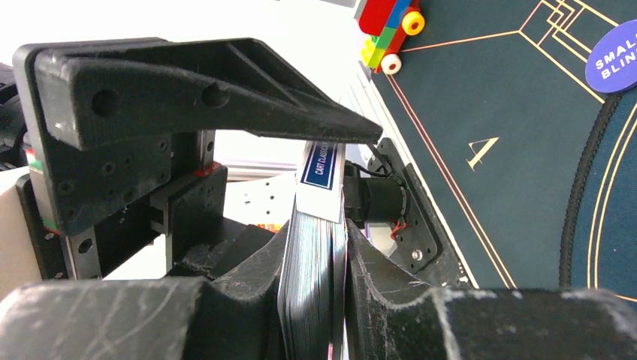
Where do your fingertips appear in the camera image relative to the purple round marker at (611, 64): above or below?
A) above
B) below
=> B)
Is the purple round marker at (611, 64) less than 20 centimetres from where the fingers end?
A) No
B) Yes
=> A)
